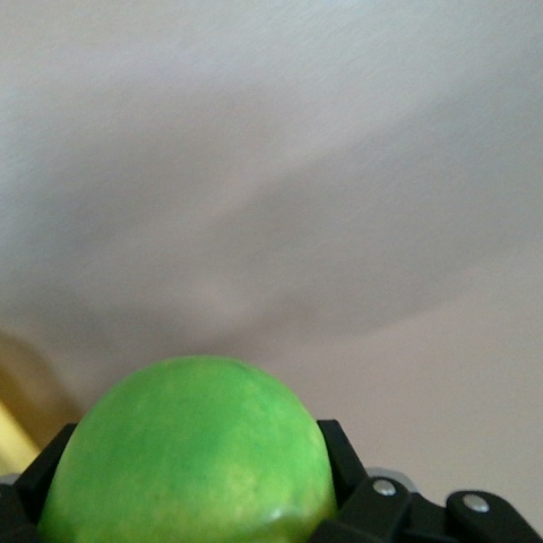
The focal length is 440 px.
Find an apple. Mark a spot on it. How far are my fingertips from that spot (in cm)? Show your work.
Where the fingertips would meet: pixel (202, 432), depth ≈ 16.4 cm
Apple: pixel (199, 451), depth ≈ 10.4 cm
Ahead = object depth − fingertip depth = 10.4 − 16.4 = -6.0 cm
Right of the fingertips ≈ 0.3 cm
Down from the fingertips ≈ -1.7 cm
Total distance = √(ahead² + right² + down²) = √((-6.0)² + 0.3² + (-1.7)²) = 6.2 cm
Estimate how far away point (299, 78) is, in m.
0.188
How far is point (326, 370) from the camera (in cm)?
25.5
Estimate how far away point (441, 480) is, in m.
0.299
